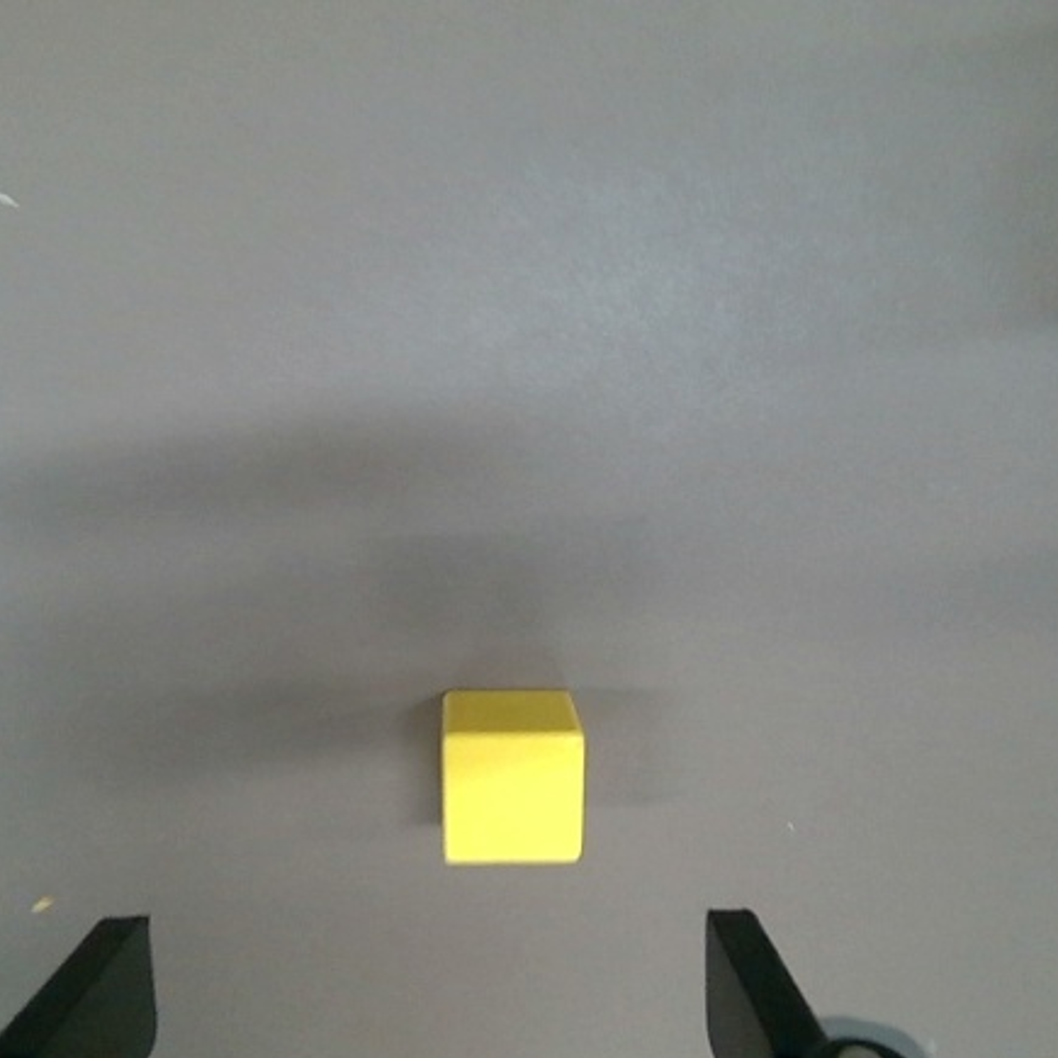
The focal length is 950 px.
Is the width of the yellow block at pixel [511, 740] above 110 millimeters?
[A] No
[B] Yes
[A] No
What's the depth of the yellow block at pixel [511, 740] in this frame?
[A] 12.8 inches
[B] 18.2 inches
[A] 12.8 inches
